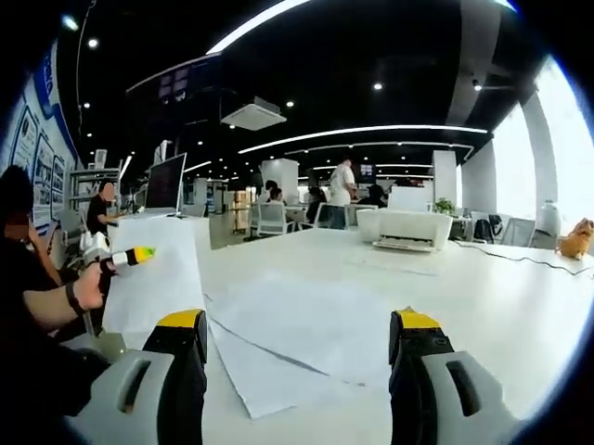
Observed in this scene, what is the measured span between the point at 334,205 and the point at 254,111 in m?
2.078

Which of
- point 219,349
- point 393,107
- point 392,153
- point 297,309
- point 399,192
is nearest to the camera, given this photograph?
point 219,349

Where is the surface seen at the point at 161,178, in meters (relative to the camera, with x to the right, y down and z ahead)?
(-0.622, -0.215, 0.715)

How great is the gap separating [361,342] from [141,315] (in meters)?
0.348

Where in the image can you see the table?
[483, 307]

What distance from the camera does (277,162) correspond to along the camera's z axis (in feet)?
17.574

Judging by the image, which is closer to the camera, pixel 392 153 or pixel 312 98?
pixel 312 98

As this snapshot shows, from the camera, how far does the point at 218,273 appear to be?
47.1cm

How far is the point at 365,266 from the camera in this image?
530 millimetres

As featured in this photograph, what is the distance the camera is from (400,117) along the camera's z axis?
10.829 feet

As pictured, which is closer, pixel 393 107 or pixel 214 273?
pixel 214 273

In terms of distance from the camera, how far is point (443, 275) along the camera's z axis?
0.406 metres

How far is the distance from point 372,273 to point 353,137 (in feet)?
16.826

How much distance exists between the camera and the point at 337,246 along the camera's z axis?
0.791 metres

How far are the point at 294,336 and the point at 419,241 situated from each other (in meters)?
0.723

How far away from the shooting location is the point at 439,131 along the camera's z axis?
3.476m

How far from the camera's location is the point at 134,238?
0.297 m

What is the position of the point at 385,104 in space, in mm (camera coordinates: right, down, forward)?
(1681, -2317, 2926)
